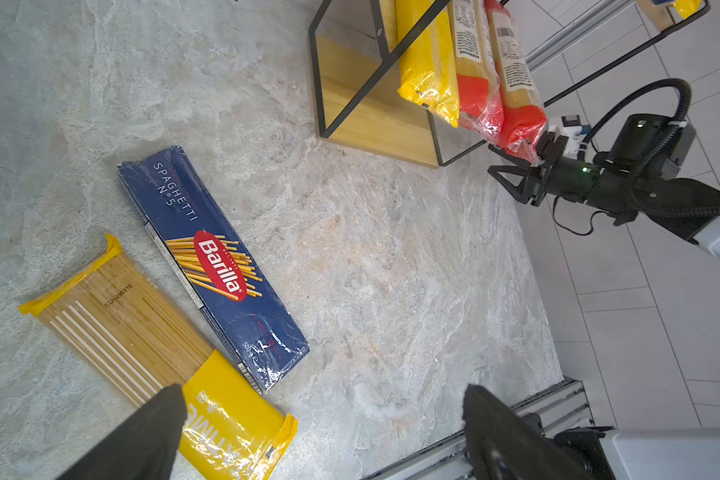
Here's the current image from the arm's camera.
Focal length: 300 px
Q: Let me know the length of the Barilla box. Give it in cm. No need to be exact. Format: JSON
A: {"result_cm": 27}
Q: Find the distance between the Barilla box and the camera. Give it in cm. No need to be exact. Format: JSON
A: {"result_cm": 32}
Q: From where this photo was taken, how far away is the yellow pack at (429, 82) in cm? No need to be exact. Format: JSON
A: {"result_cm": 34}
